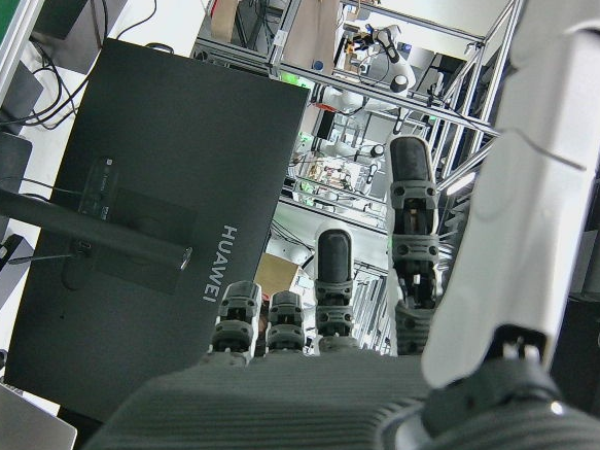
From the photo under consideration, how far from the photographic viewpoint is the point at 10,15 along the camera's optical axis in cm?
28.2

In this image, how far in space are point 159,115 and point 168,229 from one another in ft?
0.528

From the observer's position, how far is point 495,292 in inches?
2.97

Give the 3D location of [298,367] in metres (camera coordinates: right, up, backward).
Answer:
(0.000, -0.030, -0.099)

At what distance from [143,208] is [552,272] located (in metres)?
0.642

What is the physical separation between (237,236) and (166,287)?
12.0cm

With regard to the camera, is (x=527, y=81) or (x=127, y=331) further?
(x=127, y=331)

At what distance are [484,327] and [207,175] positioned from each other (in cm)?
60.8

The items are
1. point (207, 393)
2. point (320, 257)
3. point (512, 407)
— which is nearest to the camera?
point (512, 407)

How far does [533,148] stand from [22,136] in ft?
2.622

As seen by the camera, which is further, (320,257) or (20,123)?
(20,123)

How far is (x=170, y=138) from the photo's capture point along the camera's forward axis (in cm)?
66.8

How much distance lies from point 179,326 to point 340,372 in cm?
58.6

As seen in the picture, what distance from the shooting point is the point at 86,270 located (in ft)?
2.182

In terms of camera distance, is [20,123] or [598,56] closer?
[598,56]

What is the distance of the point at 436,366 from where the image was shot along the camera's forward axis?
0.276ft

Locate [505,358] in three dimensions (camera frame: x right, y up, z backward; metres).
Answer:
(0.032, -0.021, -0.073)

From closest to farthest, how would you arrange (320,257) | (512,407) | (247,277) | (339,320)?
(512,407) < (339,320) < (320,257) < (247,277)

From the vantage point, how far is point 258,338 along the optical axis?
0.817 feet

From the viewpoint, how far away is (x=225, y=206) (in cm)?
65.1

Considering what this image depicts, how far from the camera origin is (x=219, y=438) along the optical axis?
0.074 m

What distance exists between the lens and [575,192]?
0.075 m

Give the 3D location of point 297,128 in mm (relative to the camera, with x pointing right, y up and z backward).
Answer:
(-3, 132, -655)
